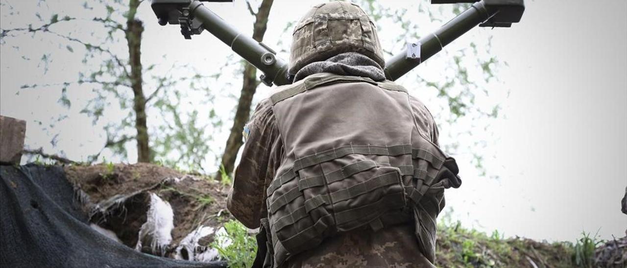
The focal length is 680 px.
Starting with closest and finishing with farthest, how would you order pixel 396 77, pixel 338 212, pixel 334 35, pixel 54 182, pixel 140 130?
pixel 338 212 < pixel 334 35 < pixel 396 77 < pixel 54 182 < pixel 140 130

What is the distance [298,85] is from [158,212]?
2765 mm

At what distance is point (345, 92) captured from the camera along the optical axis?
9.30 ft

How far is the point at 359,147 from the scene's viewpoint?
2.66 meters

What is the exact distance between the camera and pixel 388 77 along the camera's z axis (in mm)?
3824

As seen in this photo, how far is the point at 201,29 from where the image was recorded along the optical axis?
13.8ft

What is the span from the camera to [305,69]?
307cm

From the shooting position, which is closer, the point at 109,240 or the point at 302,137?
the point at 302,137

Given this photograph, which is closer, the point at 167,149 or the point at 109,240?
the point at 109,240

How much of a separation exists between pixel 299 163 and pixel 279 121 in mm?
271

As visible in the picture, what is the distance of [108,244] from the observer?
4.42m

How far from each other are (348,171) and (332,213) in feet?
0.56

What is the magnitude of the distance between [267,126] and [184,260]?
6.27ft

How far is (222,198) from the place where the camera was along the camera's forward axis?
563cm

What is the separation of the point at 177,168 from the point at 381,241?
3898 millimetres

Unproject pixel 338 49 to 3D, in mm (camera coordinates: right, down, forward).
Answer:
(113, -386, 3111)

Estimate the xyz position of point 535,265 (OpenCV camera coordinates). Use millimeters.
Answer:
(1886, 1117, 5781)

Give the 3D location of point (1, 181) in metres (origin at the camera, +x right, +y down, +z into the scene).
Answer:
(-2.05, 0.31, 4.46)

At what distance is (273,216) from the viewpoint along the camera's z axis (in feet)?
8.87

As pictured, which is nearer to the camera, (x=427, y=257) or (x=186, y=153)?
(x=427, y=257)

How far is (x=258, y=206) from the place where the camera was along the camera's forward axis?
303cm

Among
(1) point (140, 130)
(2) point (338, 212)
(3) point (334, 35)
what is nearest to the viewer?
(2) point (338, 212)

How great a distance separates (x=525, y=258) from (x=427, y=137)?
343 cm
